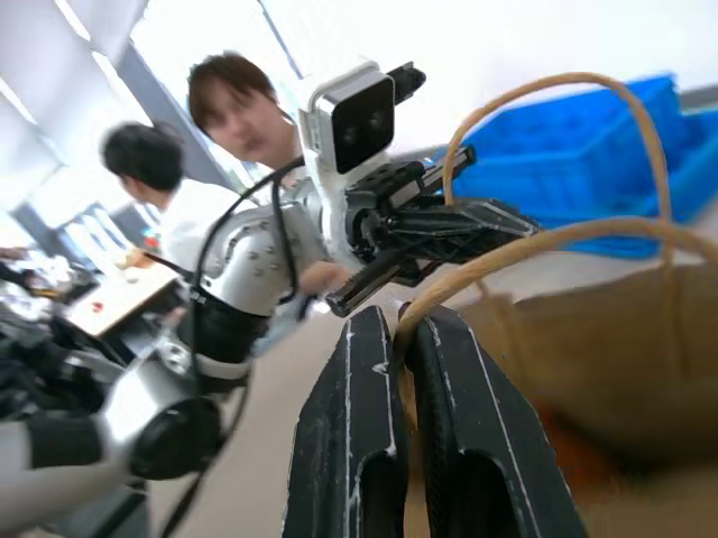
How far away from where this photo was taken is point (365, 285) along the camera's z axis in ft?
0.683

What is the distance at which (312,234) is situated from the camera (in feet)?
0.953

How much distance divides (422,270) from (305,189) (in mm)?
92

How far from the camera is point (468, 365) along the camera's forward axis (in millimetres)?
70

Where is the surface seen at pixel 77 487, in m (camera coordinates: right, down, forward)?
(-0.179, 0.143, 0.284)

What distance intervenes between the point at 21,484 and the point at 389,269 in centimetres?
26.2

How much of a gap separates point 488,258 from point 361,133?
146 mm

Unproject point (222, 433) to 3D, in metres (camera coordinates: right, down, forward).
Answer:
(-0.098, 0.124, 0.331)

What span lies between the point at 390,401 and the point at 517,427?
0.018 meters

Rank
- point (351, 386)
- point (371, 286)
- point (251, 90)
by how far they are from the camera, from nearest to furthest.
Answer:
point (351, 386) → point (371, 286) → point (251, 90)

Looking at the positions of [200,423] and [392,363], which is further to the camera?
[200,423]

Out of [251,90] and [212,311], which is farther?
[251,90]

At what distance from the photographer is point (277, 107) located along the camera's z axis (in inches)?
35.80

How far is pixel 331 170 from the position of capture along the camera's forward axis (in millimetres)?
228

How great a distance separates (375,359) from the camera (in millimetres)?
73

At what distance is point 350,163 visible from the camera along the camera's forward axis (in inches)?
8.96

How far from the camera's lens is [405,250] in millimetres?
220

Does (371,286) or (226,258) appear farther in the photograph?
(226,258)

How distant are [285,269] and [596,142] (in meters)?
0.369

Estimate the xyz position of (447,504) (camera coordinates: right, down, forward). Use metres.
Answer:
(0.014, 0.034, 0.063)

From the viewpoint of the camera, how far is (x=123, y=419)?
0.303 m

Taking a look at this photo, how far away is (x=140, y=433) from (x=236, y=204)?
0.168 meters

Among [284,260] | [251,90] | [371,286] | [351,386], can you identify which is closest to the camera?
[351,386]
